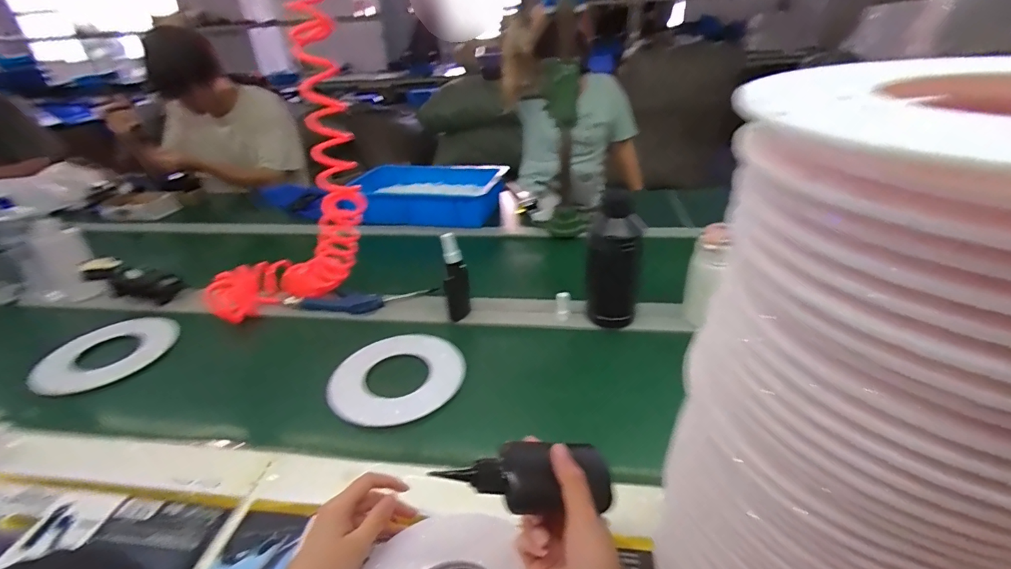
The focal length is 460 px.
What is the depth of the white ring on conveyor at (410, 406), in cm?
69.3
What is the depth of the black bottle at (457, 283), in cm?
79.3
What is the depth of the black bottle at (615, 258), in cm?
75.1
